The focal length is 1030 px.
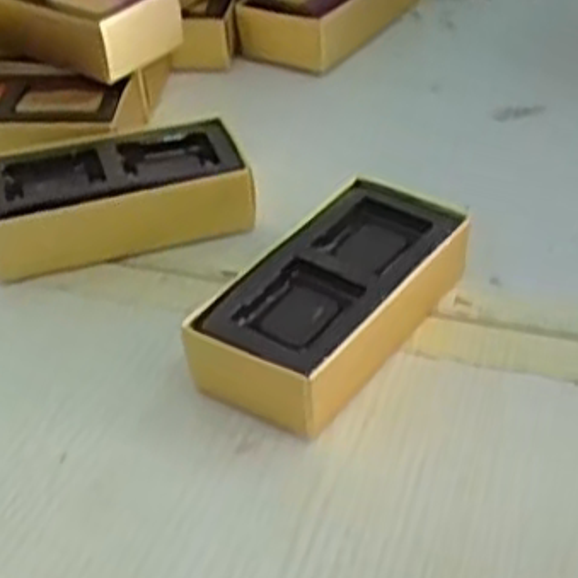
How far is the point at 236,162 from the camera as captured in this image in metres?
0.452

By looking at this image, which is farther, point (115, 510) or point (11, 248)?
point (11, 248)

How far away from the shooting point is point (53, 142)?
0.478 m

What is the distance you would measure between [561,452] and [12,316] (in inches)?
8.89

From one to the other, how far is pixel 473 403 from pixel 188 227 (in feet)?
0.499

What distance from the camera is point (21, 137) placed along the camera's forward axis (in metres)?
0.486

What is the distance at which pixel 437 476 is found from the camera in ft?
1.141

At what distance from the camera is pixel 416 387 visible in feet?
1.238

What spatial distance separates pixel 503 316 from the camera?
1.338 feet

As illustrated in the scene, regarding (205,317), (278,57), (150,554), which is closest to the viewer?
(150,554)

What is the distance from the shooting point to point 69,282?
17.44 inches

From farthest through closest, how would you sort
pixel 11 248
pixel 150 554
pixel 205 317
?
pixel 11 248
pixel 205 317
pixel 150 554

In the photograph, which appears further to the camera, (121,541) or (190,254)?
(190,254)

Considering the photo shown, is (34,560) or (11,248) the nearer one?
(34,560)

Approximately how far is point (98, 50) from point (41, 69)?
0.035 metres

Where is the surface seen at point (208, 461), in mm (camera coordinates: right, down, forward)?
(-28, 60, 360)

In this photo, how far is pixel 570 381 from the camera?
38.0cm

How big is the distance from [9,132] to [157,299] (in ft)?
0.387

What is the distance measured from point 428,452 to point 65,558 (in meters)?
0.126

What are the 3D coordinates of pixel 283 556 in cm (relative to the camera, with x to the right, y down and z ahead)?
(-0.2, 8.5, 32.4)

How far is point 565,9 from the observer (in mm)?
674

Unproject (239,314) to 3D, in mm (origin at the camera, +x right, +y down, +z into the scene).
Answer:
(-18, 9, 375)

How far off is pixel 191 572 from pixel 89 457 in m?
0.064
